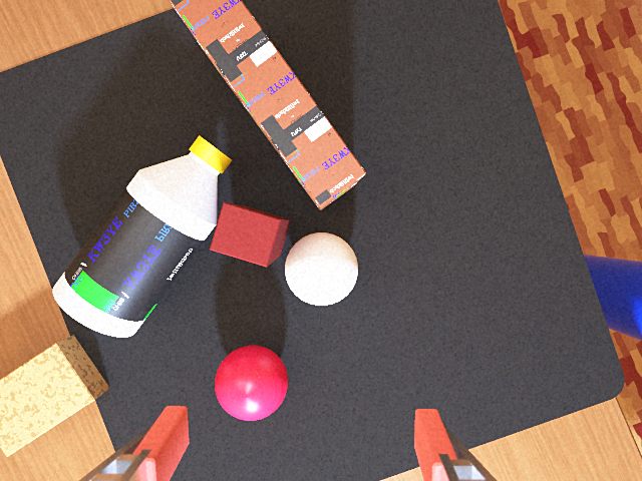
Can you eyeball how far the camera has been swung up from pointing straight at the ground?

2°.

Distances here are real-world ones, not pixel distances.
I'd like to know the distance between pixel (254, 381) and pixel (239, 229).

12.0 cm.

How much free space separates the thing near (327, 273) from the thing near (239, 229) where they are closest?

0.7 cm.

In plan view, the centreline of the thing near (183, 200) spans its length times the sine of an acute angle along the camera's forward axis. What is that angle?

53°.

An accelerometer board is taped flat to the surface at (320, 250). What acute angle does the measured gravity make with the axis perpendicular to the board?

36°.

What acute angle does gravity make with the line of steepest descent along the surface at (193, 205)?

42°.

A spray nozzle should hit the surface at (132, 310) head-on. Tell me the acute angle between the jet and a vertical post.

53°.

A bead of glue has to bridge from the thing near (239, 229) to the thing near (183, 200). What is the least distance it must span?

1.5 cm.

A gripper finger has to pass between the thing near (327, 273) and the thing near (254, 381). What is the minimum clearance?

4.8 cm.

